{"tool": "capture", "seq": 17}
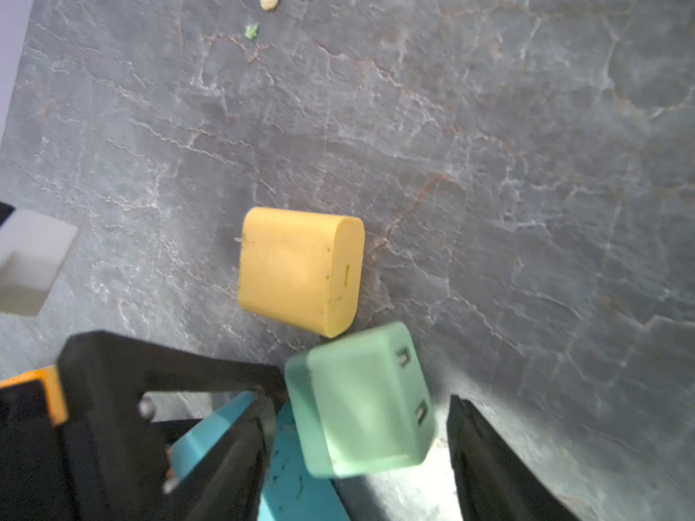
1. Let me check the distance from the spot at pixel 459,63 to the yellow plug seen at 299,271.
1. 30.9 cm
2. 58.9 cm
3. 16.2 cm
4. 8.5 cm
4
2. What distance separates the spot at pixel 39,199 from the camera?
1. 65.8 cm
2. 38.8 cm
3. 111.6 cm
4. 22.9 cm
4
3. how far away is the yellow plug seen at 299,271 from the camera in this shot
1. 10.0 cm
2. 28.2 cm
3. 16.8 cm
1
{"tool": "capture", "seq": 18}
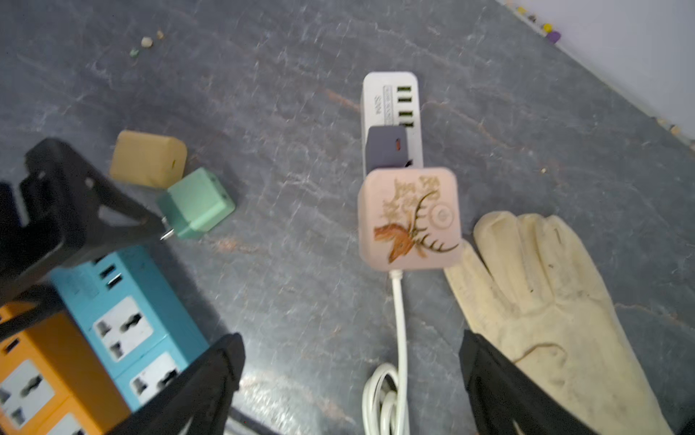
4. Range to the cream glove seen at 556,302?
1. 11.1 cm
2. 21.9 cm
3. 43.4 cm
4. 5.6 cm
2
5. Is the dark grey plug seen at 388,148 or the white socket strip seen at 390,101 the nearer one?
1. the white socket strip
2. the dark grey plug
2
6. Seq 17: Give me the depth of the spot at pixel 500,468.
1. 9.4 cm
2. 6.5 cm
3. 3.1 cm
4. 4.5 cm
2
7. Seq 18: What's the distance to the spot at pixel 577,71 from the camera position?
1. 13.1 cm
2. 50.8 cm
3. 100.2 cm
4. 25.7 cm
4
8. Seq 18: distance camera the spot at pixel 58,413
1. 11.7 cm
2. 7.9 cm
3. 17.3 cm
3
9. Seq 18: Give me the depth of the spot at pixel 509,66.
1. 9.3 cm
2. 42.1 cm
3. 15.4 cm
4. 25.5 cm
4
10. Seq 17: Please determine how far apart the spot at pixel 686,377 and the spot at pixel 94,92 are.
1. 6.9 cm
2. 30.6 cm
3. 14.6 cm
2
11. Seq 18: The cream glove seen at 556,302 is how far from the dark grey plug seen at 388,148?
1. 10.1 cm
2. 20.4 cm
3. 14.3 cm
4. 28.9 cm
2
